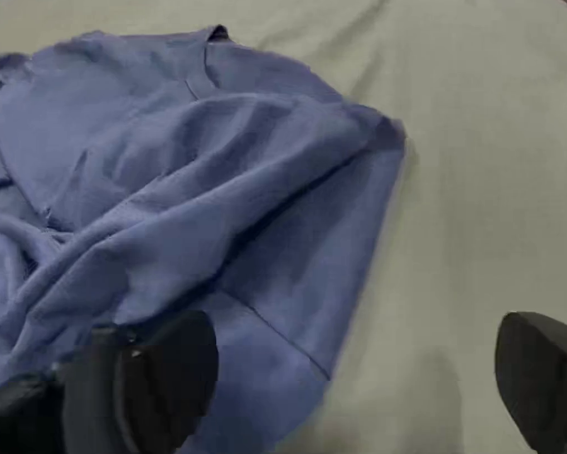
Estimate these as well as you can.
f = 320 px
**Question:** how far away is point x=289, y=285 from the camera in this shot
Answer in inches. Round it. Number only.
**Answer:** 6

**Question:** Say whether point x=294, y=406 sits closer to the lens than point x=259, y=81 does. True or false?
**Answer:** true

**Question:** Order point x=250, y=280 and point x=175, y=84 by distance to the camera: which is closest?
**Answer:** point x=250, y=280

**Question:** What is the Euclidean distance between point x=250, y=280 and point x=259, y=81? Answer in inches. Round it. Number only.
**Answer:** 6

